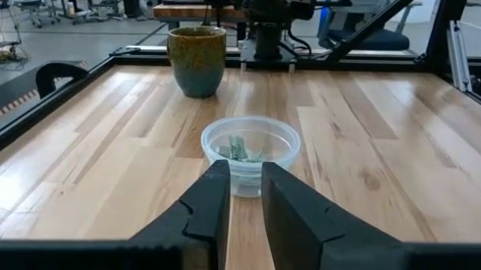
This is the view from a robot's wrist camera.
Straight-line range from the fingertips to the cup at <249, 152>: 297 millimetres.
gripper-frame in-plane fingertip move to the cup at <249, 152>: 26 millimetres right; 118 millimetres down.
